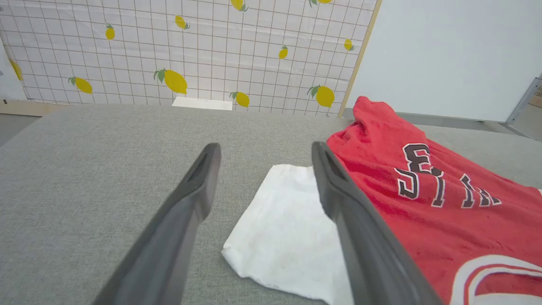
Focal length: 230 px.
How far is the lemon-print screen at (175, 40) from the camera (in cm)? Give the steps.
Physical span ≈ 115.7 cm
Endpoints: (2, 37), (366, 44)
Span in pixels = √((366 - 2)² + (44 - 37)²) = 364 px
Depth = focal length × physical span / span in pixels = 230 × 115.7 / 364 = 73.1 cm
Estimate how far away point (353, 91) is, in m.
1.042
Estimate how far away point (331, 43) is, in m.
0.758
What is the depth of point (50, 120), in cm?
32.9
